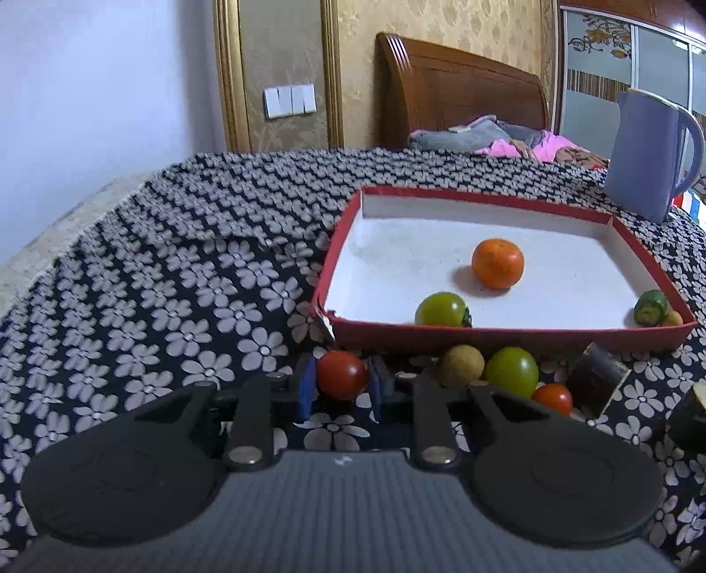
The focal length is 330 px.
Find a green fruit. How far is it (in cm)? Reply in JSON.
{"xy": [512, 370], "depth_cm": 15.5}
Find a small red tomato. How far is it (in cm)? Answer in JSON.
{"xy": [553, 397], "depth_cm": 14.3}
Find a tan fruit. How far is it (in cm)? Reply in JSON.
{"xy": [463, 366], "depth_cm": 16.7}
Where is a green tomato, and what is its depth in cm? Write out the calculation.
Location: (440, 309)
Opposite edges: (417, 307), (469, 310)
Size in the image = sqrt((469 - 417)**2 + (310 - 307)**2) = 52 px
Actual size ~ 3.3 cm
Depth = focal length * actual size / size in the image = 330 * 3.3 / 52 = 20.9 cm
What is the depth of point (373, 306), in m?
0.241
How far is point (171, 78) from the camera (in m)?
0.701
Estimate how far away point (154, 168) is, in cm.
78.7
